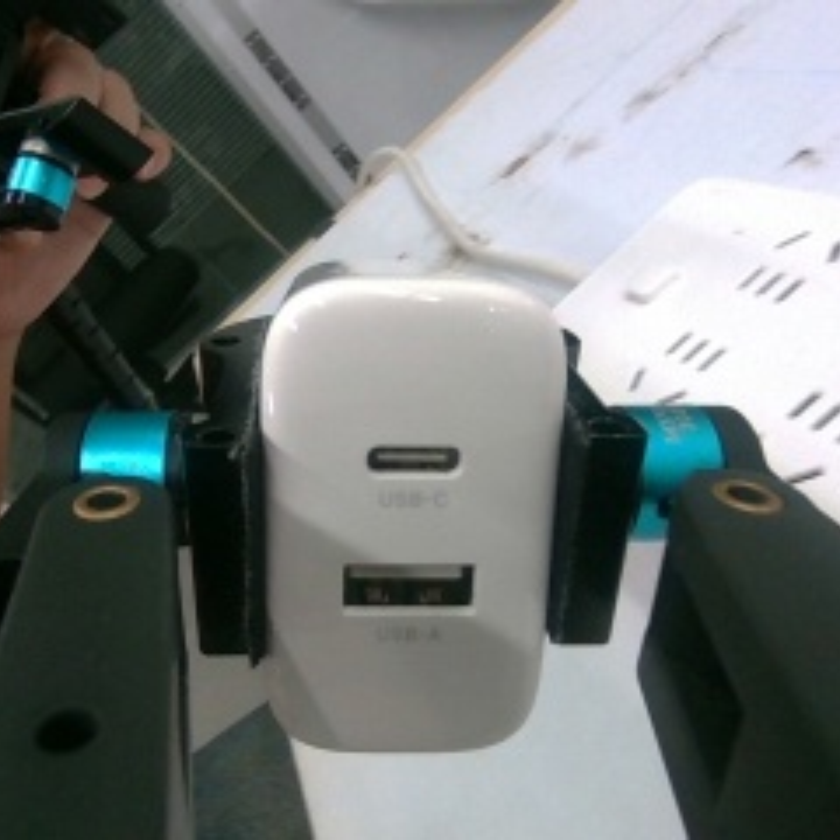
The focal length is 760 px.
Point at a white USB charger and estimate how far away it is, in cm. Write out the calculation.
Pixel: (414, 579)
Edges: (413, 281), (413, 750)
Apparent size = 750 - 281 = 469 px
Actual size ≈ 5.7 cm
Distance = focal length * actual size / apparent size = 760 * 5.7 / 469 = 9.2 cm
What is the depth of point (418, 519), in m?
0.087
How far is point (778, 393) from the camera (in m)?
0.172
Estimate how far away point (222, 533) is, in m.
0.084
